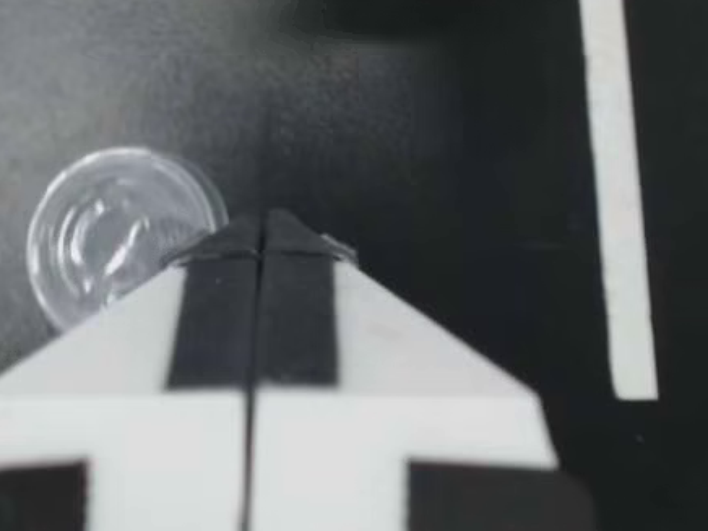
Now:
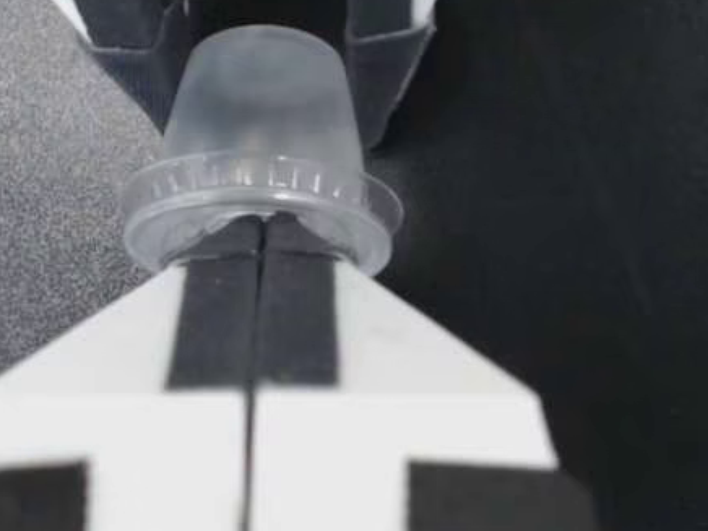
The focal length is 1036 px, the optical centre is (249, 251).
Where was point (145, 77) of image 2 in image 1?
moved
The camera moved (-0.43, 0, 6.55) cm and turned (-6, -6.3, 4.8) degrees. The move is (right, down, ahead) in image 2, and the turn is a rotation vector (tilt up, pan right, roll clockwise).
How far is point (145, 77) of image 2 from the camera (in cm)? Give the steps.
In image 1: it moved, so can't triangulate
Depth ≈ 15.5 cm
